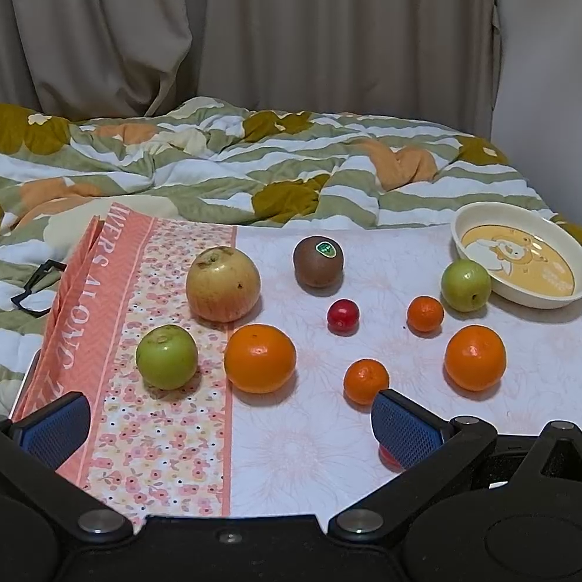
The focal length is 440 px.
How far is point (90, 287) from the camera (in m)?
0.47
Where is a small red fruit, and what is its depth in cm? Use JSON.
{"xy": [343, 313], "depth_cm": 39.5}
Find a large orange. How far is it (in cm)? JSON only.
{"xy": [261, 353], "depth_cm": 33.7}
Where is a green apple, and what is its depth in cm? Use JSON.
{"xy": [166, 353], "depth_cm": 34.3}
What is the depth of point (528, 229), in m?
0.50
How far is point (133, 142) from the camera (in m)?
1.14
